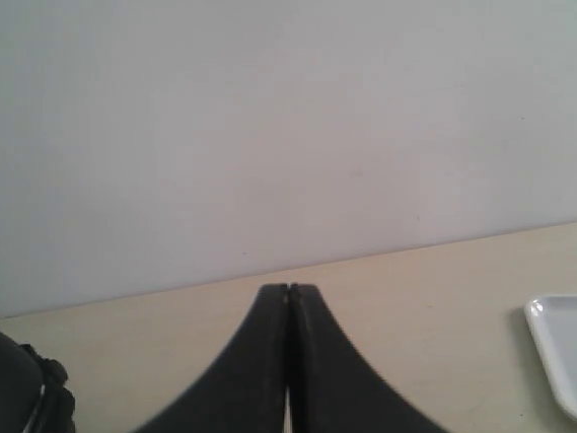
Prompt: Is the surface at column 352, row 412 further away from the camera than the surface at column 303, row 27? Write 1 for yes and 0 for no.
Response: 0

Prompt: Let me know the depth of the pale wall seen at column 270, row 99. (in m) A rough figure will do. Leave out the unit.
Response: 0.59

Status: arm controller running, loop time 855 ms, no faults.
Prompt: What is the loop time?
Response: The loop time is 855 ms.

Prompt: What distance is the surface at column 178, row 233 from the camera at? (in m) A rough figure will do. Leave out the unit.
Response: 0.67

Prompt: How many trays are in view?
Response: There is one tray in view.

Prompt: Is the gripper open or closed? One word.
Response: Closed

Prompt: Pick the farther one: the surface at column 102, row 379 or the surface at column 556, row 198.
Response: surface at column 556, row 198

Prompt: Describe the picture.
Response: A dark, pointed gripper reaches over a light wooden surface in front of a plain pale wall, with part of a whitish tray at the right edge and a black object at the lower left.

